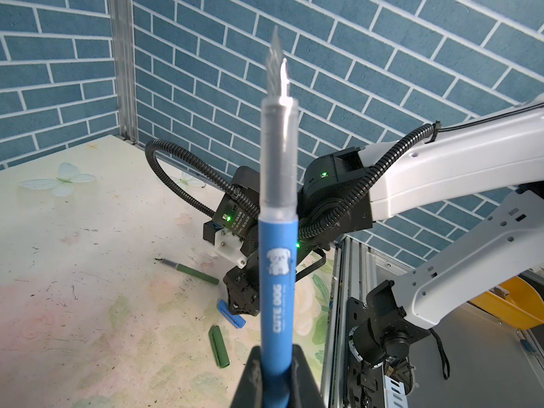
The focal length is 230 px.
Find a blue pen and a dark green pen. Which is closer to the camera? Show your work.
Blue pen: pixel (273, 281), depth ~ 6.7 cm
Dark green pen: pixel (164, 261), depth ~ 42.6 cm
Compare the depths: 6.7 < 42.6
Closer: blue pen
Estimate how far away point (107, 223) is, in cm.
44.8
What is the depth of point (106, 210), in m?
0.47
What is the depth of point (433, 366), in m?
0.47
